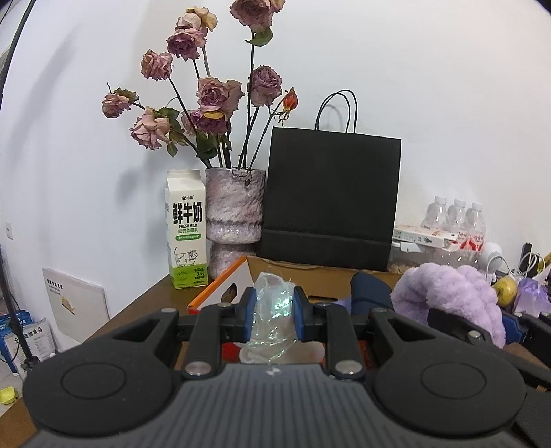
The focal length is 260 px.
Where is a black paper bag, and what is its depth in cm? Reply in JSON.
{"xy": [331, 193], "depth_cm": 47.1}
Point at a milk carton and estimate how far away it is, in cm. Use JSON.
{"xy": [184, 195], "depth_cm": 45.8}
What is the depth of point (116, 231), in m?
0.678
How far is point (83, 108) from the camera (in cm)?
61.3
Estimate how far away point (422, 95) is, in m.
0.499
